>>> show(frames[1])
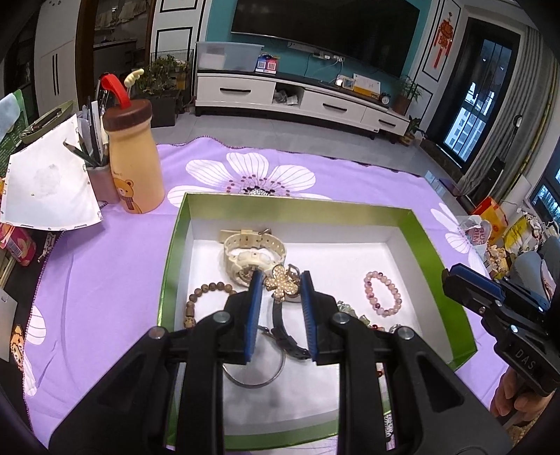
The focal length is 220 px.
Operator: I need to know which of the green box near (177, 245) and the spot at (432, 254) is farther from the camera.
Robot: The spot at (432, 254).
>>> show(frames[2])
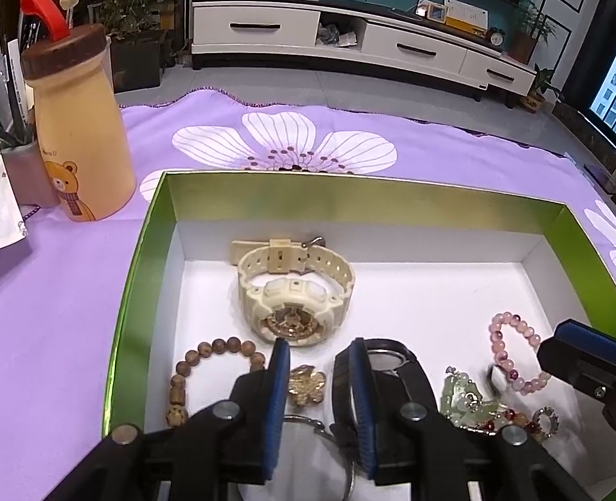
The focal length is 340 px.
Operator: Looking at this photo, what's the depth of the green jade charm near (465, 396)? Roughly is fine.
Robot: 169 mm.
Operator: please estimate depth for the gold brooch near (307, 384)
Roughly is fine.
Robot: 164 mm.
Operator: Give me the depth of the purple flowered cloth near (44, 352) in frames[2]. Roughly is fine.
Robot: 152 mm.
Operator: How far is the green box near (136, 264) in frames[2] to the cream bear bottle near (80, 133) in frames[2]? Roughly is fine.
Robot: 130 mm.
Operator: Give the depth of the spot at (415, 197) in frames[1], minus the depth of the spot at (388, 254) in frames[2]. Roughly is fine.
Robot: 207 mm.
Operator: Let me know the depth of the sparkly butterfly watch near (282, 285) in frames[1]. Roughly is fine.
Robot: 123 mm.
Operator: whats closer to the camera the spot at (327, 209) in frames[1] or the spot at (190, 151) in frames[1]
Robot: The spot at (327, 209) in frames[1].
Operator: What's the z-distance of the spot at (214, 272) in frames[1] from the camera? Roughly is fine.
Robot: 217 mm.
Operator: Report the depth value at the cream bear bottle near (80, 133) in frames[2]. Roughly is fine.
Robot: 176 mm.
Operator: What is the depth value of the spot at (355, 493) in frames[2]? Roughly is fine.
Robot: 133 mm.
